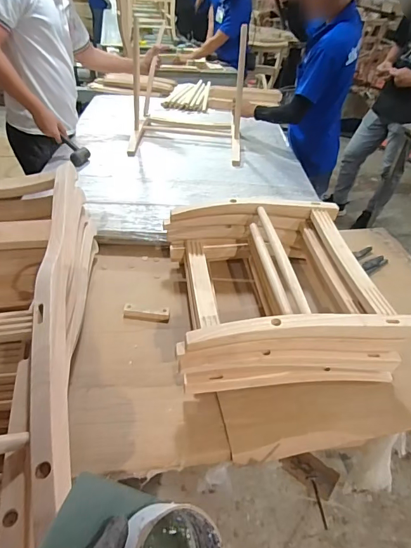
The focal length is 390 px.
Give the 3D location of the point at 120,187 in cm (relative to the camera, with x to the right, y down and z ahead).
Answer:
(-30.3, -30.8, 139.8)

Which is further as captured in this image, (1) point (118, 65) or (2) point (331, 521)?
(1) point (118, 65)

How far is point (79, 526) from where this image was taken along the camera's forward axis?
0.326 metres

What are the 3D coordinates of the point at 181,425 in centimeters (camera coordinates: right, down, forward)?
(-4.8, 29.8, 77.3)

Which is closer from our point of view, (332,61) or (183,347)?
(183,347)

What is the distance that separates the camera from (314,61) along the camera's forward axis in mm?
1551

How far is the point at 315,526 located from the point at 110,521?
1.262 meters

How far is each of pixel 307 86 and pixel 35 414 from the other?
61.54 inches

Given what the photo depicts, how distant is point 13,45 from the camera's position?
58.87 inches

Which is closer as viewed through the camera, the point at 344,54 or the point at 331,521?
the point at 331,521

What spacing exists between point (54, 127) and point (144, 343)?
3.471 ft

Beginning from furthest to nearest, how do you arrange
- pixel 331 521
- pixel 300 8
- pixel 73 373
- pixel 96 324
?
pixel 300 8 → pixel 331 521 → pixel 96 324 → pixel 73 373

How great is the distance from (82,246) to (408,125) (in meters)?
2.258

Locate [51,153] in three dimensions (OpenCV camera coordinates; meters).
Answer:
(-0.654, -0.510, 1.657)

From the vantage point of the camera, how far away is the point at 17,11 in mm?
1432

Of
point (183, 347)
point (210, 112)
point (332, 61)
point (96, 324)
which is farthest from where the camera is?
point (210, 112)

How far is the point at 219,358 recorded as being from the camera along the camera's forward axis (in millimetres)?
735

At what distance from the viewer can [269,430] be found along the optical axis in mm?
811

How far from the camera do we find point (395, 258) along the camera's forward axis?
1.290 metres

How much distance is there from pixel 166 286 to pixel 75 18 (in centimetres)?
135.6

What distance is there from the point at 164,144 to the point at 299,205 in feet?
3.242

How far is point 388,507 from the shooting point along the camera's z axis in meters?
1.399

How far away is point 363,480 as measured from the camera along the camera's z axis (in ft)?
2.969
